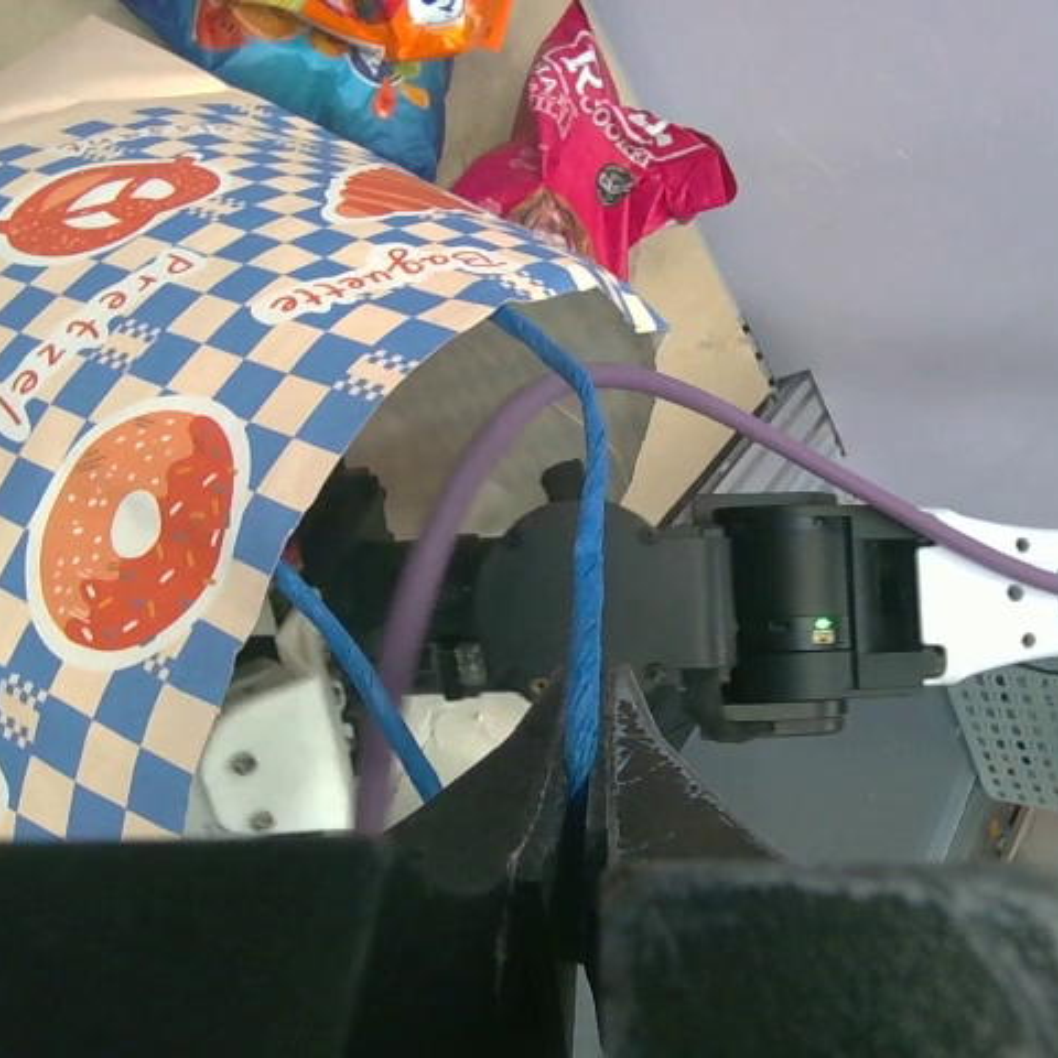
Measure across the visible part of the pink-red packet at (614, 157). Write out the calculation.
Actual span ≈ 13.0 cm
Edges: (524, 101), (700, 211)
Span in the image = √((700 - 524)² + (211 - 101)²) = 208 px
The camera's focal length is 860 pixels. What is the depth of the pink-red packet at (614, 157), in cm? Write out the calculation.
Depth = focal length × actual span / span in the image = 860 × 13.0 / 208 = 53.8 cm
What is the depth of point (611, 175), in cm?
56.9
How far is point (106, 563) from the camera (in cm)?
16.4
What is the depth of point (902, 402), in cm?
80.9
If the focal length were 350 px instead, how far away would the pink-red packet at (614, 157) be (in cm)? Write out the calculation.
Depth = focal length × actual span / span in the image = 350 × 13.0 / 208 = 21.9 cm
